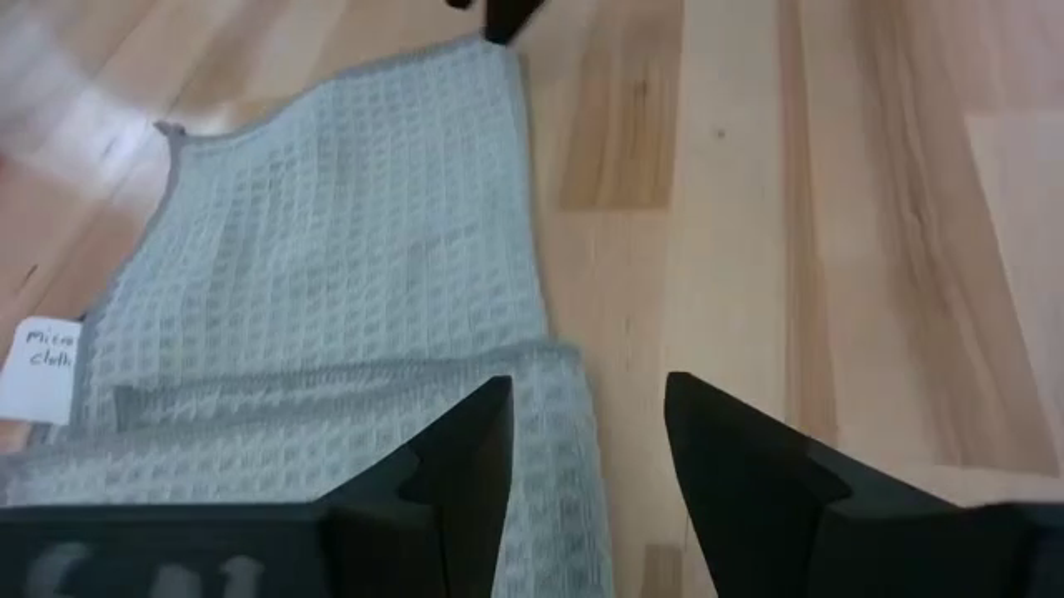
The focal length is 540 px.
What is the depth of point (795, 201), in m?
0.167
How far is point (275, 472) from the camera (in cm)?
16.3
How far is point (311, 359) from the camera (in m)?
0.180
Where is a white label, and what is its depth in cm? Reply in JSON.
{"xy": [49, 356], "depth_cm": 19.2}
